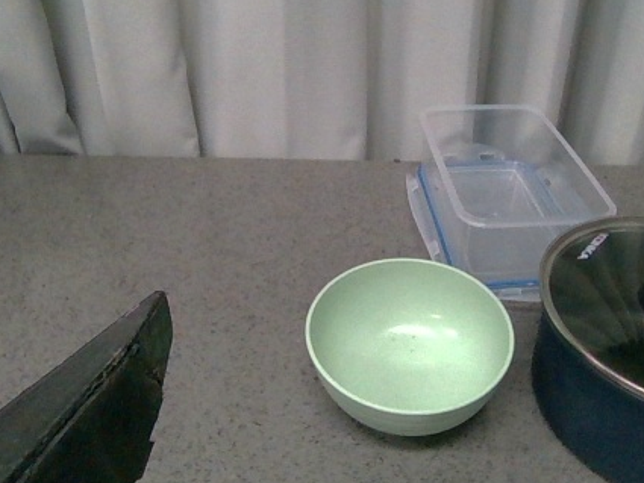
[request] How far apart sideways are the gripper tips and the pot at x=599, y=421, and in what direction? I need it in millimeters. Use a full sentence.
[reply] The horizontal offset in the image from the tool tip to the pot at x=599, y=421 is 129 mm right.
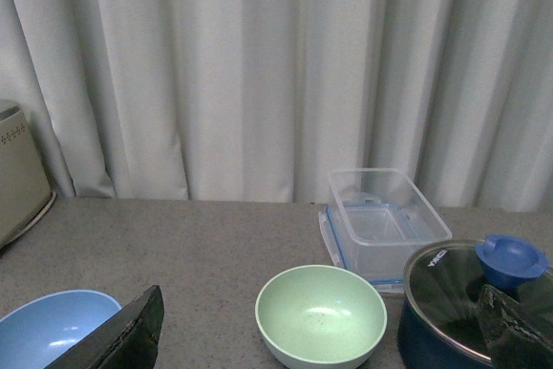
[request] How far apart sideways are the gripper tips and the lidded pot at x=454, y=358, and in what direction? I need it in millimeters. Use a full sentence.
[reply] The horizontal offset in the image from the tool tip to the lidded pot at x=454, y=358 is 138 mm right.
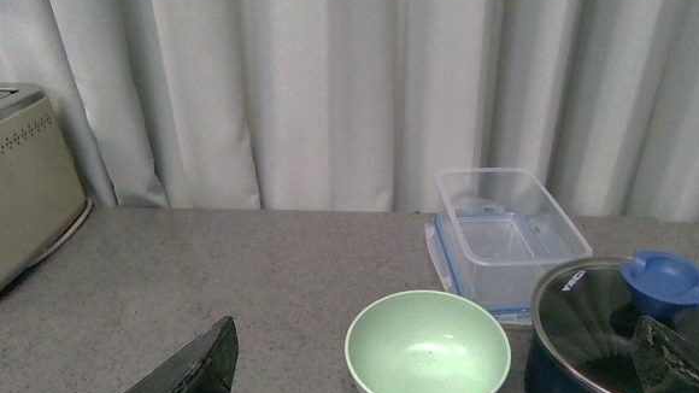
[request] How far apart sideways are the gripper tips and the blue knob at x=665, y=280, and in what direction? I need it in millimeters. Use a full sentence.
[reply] The horizontal offset in the image from the tool tip to the blue knob at x=665, y=280 is 193 mm right.
